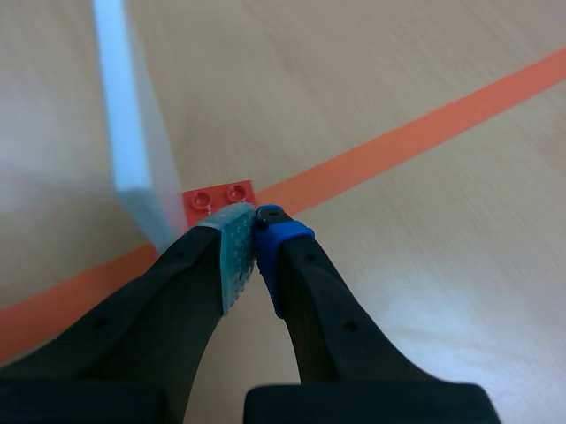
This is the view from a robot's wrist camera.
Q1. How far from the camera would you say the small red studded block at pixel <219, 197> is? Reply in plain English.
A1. The camera is separated from the small red studded block at pixel <219, 197> by 0.17 metres.

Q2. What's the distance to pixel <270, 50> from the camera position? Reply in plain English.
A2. The distance between the lens and pixel <270, 50> is 0.23 metres.

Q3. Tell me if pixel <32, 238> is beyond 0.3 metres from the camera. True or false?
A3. False.

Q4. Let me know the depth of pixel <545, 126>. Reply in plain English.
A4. Pixel <545, 126> is at a depth of 0.22 metres.

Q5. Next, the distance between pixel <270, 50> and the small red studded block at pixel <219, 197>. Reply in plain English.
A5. The 3D distance between pixel <270, 50> and the small red studded block at pixel <219, 197> comes to 0.12 metres.

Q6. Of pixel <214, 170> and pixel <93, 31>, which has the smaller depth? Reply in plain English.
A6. Of the two, pixel <214, 170> and pixel <93, 31>, the one nearest the camera is pixel <214, 170>.

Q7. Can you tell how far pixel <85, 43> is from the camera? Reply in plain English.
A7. The range from the camera to pixel <85, 43> is 0.22 metres.

